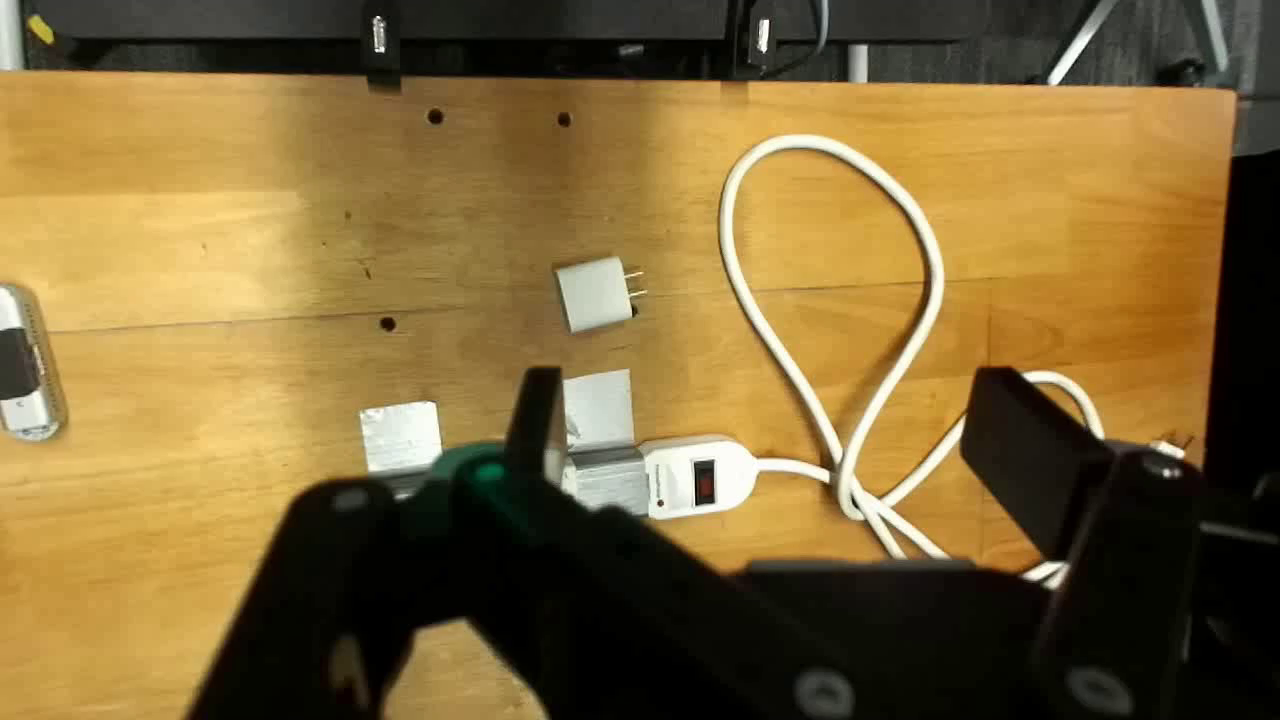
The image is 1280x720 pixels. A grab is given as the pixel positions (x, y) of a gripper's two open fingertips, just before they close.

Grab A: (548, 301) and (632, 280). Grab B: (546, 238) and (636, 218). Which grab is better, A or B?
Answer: A

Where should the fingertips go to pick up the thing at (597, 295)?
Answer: [[545, 304], [635, 282]]

